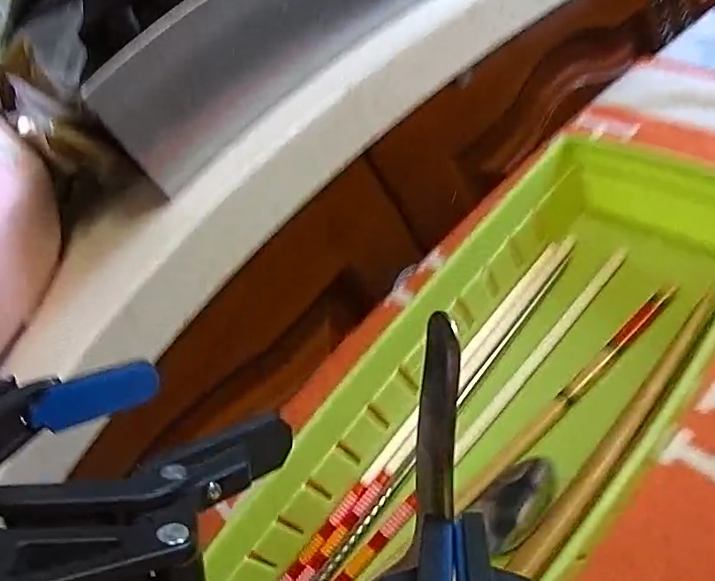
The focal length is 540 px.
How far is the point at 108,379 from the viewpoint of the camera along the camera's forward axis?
204 millimetres

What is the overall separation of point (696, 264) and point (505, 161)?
0.223 metres

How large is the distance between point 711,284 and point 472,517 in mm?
179

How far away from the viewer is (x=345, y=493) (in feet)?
0.747

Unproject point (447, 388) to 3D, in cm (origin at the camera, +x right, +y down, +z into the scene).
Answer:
(1.8, 1.9, 10.4)

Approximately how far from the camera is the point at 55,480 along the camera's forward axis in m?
0.262

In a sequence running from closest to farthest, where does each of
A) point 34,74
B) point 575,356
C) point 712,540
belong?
point 712,540
point 575,356
point 34,74

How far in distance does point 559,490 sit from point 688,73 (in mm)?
322

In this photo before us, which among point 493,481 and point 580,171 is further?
point 580,171

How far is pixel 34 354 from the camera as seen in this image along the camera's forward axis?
30.2 centimetres

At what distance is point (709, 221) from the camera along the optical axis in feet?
0.696

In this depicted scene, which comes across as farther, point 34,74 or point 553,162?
point 34,74

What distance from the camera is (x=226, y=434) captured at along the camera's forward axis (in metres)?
0.151

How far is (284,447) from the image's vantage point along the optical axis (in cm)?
16.7

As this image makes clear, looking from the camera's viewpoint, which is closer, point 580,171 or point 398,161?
point 580,171

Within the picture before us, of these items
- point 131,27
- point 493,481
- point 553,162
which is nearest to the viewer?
point 493,481

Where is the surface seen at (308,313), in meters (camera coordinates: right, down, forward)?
(-0.033, 0.015, 0.364)

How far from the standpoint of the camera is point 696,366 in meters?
0.148

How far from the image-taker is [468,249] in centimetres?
23.5

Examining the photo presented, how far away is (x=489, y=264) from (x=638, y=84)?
0.718 feet

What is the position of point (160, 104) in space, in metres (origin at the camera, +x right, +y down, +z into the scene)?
(-0.117, -0.111, 0.289)

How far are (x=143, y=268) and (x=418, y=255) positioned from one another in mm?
203

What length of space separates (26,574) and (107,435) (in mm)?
221
